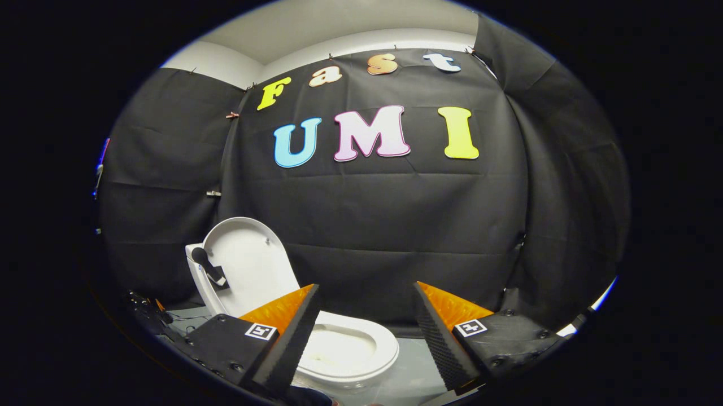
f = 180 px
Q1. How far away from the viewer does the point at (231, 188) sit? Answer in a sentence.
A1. The point at (231, 188) has a depth from the camera of 106.9 cm.

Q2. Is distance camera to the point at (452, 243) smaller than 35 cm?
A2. nope

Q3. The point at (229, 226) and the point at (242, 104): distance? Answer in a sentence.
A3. A straight line from the point at (229, 226) to the point at (242, 104) would be 156.1 cm long.

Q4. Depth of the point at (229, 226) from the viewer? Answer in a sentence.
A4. Looking through the camera, the point at (229, 226) is about 44.5 cm away.

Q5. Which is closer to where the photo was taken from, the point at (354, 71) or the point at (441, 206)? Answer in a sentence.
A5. Of the point at (354, 71) and the point at (441, 206), the camera is closer to the point at (441, 206).

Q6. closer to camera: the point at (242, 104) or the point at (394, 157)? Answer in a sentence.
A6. Between the point at (242, 104) and the point at (394, 157), the one that comes first in depth is the point at (394, 157).

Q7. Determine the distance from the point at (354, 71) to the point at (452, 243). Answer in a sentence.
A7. distance from the point at (354, 71) to the point at (452, 243) is roughly 131.6 cm

